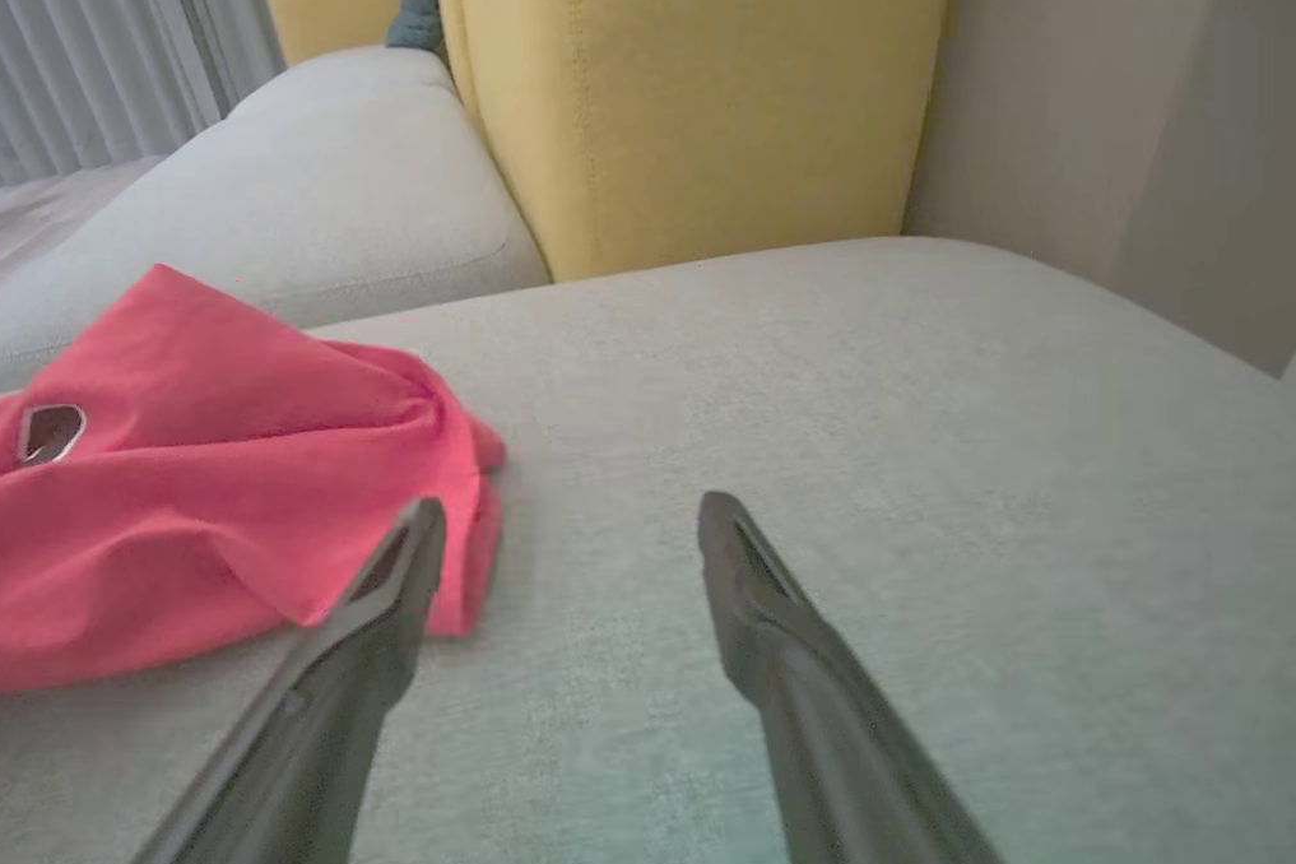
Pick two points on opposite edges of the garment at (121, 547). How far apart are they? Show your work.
Real size ≈ 10.7 cm
Endpoints: (94, 322), (137, 670)
Size in pixels = √((137 − 94)² + (670 − 322)²) = 351 px
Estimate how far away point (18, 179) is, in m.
3.094
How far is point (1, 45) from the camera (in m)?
2.768
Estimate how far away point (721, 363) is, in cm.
29.1
